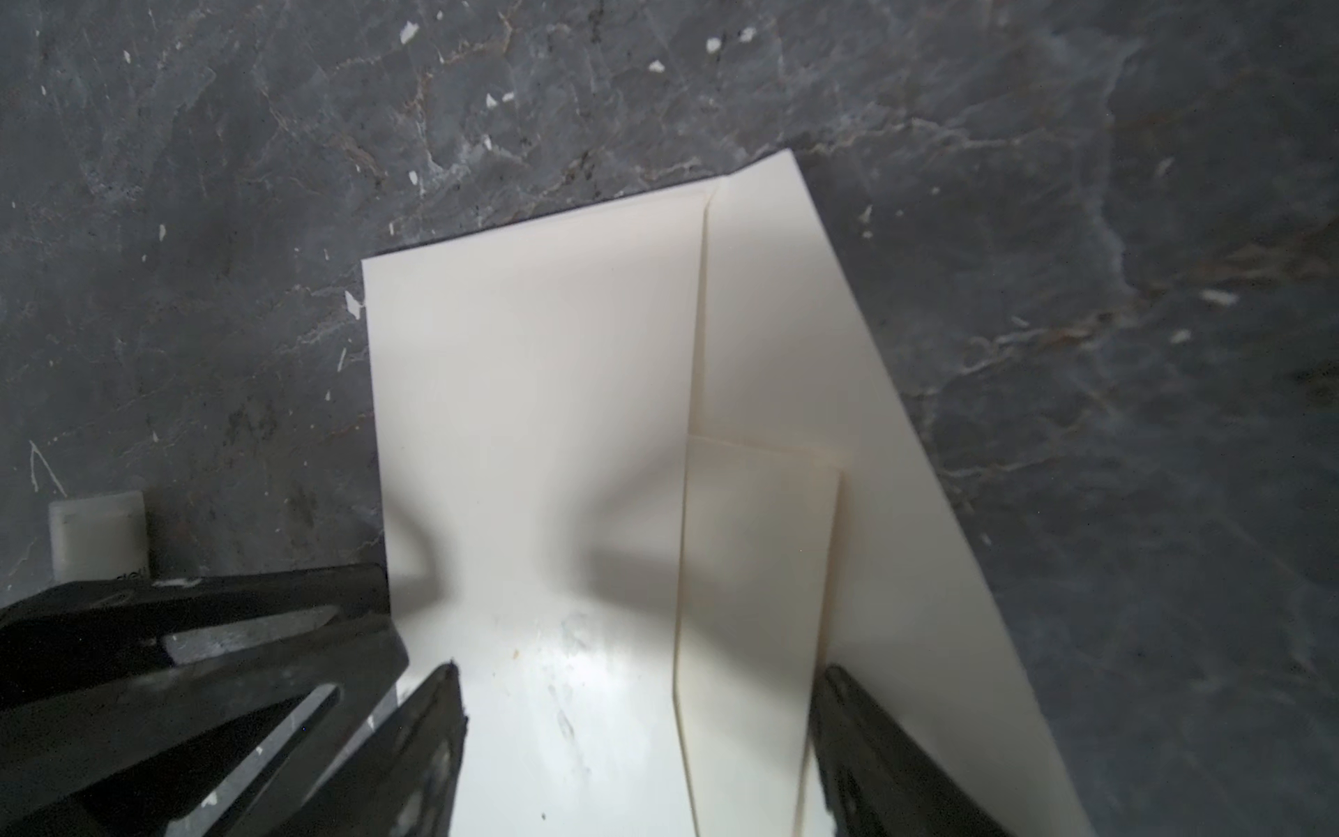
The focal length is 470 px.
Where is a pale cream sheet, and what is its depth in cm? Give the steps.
Location: (761, 579)
Edges: (677, 635), (817, 648)
Span in pixels = √((817 - 677)² + (648 - 635)²) = 141 px
Physical span ≈ 3.1 cm
Depth = focal length × physical span / span in pixels = 470 × 3.1 / 141 = 10.3 cm
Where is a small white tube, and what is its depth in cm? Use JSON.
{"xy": [98, 532], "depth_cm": 18.3}
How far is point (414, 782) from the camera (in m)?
0.07
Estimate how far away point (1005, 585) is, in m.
0.09
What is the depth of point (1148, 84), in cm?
7.9
